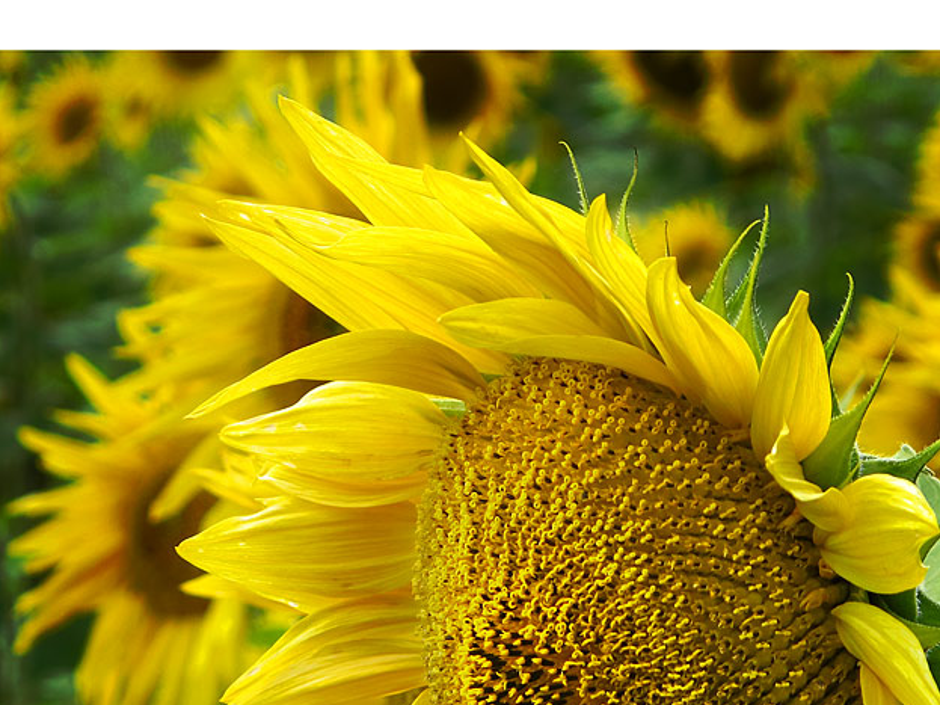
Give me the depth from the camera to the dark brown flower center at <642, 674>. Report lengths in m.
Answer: 0.540
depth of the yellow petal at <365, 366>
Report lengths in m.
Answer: 0.604
